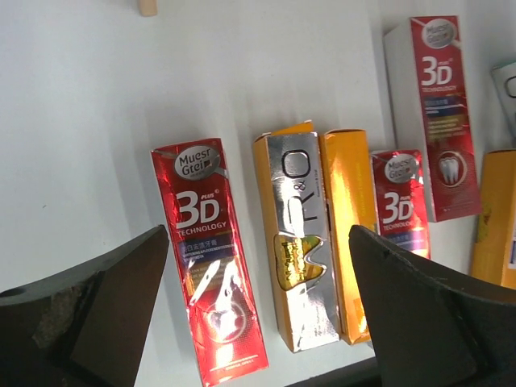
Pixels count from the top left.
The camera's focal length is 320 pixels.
**If a pan meant to centre the carton seen at (x=423, y=56) went the right way but far too far, which edge of the view would the carton seen at (x=423, y=56) drift toward, right or left?**
left

**Which way should the gripper drift, right or left, to bump into the carton seen at (x=423, y=56)?**
right

